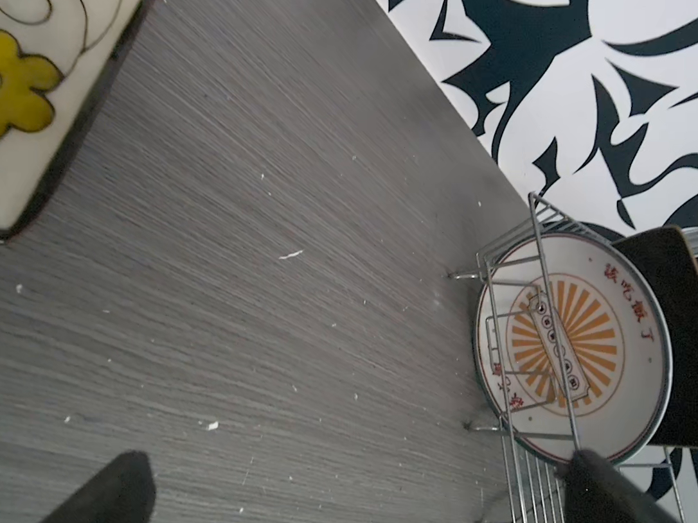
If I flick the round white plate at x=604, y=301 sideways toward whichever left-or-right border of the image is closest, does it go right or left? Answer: Right.
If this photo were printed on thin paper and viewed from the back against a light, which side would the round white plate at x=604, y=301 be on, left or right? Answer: Left.
